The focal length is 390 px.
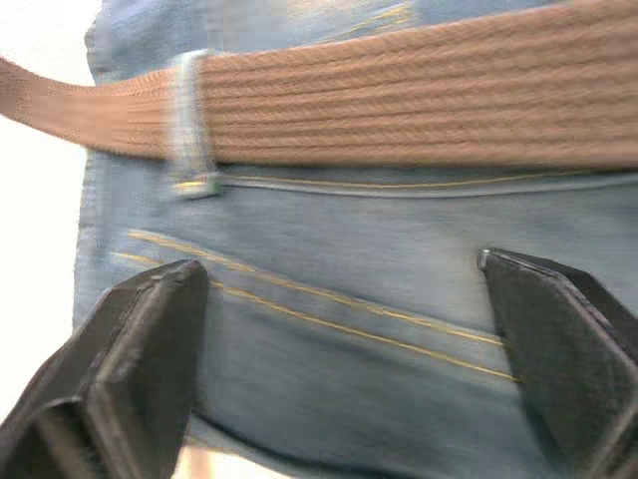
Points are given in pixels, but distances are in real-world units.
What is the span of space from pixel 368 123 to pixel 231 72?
4.4 cm

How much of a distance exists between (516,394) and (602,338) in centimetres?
3.0

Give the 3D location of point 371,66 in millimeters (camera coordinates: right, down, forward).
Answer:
(13, -40, 90)

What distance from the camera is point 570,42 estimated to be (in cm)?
7.3

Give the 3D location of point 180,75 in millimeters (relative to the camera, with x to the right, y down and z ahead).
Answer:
(-42, -49, 118)

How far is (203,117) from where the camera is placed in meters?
0.116

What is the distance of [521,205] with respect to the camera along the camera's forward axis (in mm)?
92

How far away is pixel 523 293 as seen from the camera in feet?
0.261

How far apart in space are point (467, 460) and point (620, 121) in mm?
76

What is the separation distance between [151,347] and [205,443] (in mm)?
46

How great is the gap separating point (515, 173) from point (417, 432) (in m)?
0.064

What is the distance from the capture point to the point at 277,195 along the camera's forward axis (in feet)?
0.365

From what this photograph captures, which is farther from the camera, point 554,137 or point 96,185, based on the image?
point 96,185

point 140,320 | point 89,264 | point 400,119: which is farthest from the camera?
point 89,264

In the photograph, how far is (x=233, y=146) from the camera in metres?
0.112

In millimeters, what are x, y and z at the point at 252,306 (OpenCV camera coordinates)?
(-17, 19, 104)

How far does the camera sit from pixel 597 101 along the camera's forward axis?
7.4 cm

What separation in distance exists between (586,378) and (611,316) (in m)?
0.011

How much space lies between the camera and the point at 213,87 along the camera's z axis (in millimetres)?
113

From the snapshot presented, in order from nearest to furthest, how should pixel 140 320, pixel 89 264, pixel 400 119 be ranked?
pixel 140 320 → pixel 400 119 → pixel 89 264

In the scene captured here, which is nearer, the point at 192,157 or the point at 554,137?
the point at 554,137

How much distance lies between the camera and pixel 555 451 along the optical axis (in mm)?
80

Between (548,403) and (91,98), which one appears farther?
(91,98)
